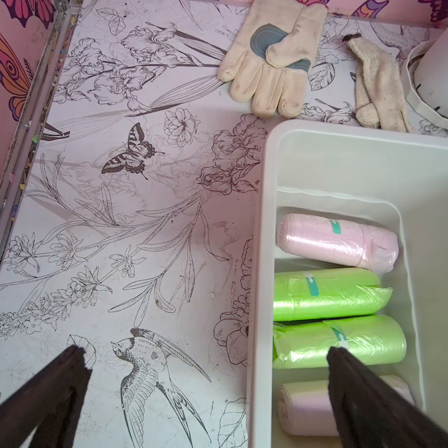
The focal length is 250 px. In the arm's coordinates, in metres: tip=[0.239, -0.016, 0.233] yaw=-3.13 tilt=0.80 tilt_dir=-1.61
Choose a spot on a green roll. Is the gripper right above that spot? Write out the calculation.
Green roll: pixel (345, 291)
Going straight down, the gripper lands at: (198, 328)
Gap right in the picture ≈ 0.162 m
Gap up in the picture ≈ 0.037 m
Picture right, in the arm's axes = (cos(yaw), sin(yaw)) = (cos(-3.13), sin(-3.13)) = (-1.000, -0.012)
Picture up, in the arm's axes = (-sin(yaw), cos(yaw)) = (0.012, -1.000)
Move = gap right · picture right + gap up · picture up = 0.162 · (-1.000, -0.012) + 0.037 · (0.012, -1.000) = (-0.162, -0.039) m
Goal = tip + move = (0.239, -0.016) + (-0.162, -0.039) = (0.077, -0.055) m
Distance to move = √((-0.162)² + (-0.039)²) = 0.167 m
Lined up (within 0.02 m)? 0.167 ≥ 0.02, so no
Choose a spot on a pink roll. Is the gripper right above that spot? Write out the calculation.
Pink roll: pixel (340, 241)
Going straight down, the gripper lands at: (198, 328)
Gap right in the picture ≈ 0.165 m
Gap up in the picture ≈ 0.090 m
Picture right, in the arm's axes = (cos(yaw), sin(yaw)) = (cos(-3.13), sin(-3.13)) = (-1.000, -0.012)
Picture up, in the arm's axes = (-sin(yaw), cos(yaw)) = (0.012, -1.000)
Move = gap right · picture right + gap up · picture up = 0.165 · (-1.000, -0.012) + 0.090 · (0.012, -1.000) = (-0.164, -0.092) m
Goal = tip + move = (0.239, -0.016) + (-0.164, -0.092) = (0.075, -0.108) m
Distance to move = √((-0.164)² + (-0.092)²) = 0.188 m
Lined up (within 0.02 m)? 0.188 ≥ 0.02, so no
